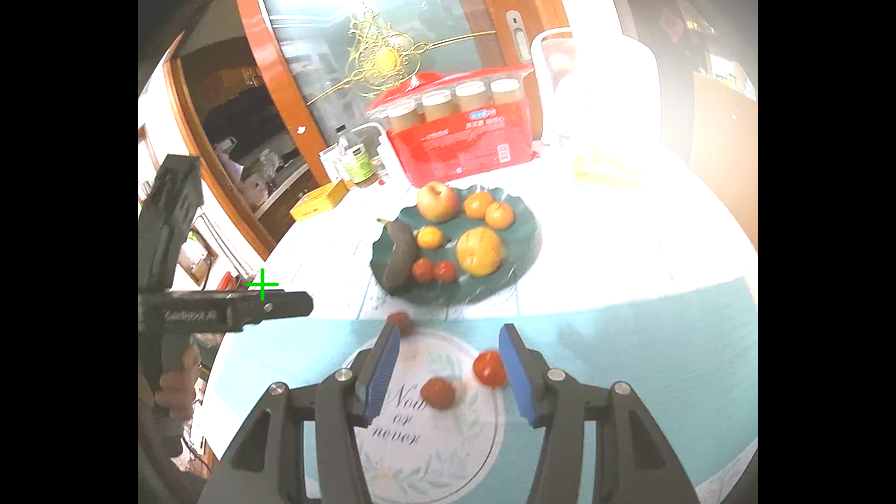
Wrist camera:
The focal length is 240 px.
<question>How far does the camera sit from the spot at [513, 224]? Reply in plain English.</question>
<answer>Looks like 32.1 centimetres.</answer>
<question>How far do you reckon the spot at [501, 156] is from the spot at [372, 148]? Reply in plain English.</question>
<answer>37.8 centimetres or so.</answer>
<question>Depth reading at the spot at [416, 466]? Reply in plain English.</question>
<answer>15.8 centimetres or so.</answer>
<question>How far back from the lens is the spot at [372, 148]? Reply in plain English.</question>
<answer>Looks like 59.5 centimetres.</answer>
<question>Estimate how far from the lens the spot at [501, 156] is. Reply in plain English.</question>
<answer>It's roughly 44.5 centimetres from the lens.</answer>
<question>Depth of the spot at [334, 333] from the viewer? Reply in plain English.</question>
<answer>Approximately 29.4 centimetres.</answer>
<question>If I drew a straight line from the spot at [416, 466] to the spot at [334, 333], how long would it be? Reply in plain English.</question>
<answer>roughly 20.8 centimetres</answer>
